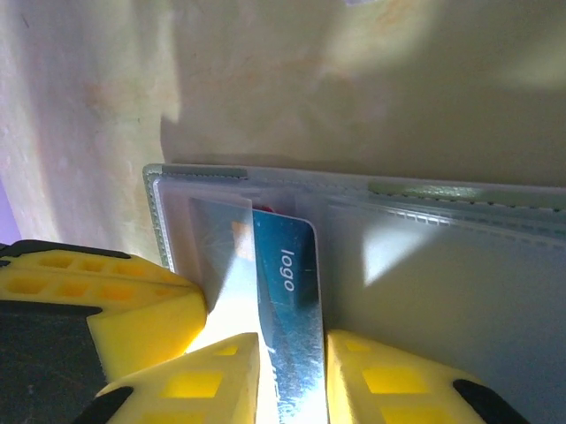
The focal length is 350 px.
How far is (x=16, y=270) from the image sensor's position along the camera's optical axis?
10.6 cm

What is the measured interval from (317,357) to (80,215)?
224 millimetres

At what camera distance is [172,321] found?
0.112 metres

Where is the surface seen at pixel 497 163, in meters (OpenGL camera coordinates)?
(0.037, 0.009, -0.060)

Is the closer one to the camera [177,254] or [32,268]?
[32,268]

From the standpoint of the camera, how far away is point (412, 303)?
0.075m

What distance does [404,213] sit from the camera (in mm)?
70

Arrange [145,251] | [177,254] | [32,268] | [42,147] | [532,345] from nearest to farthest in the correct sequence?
1. [532,345]
2. [32,268]
3. [177,254]
4. [145,251]
5. [42,147]

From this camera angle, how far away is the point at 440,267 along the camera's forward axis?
0.223 feet

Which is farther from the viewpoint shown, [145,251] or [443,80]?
[145,251]

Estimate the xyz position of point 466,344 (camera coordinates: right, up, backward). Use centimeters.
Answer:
(3.7, -2.7, -7.0)

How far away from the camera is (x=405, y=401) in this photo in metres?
0.058

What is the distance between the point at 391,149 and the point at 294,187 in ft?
0.087

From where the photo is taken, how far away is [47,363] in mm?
91

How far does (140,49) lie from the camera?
129mm

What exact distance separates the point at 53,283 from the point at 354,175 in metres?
0.095

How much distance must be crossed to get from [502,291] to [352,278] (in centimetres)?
3.2

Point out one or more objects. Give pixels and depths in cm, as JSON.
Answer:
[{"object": "red card", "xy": [265, 208], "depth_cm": 9.0}, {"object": "blue credit card", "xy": [287, 274], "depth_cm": 8.7}]
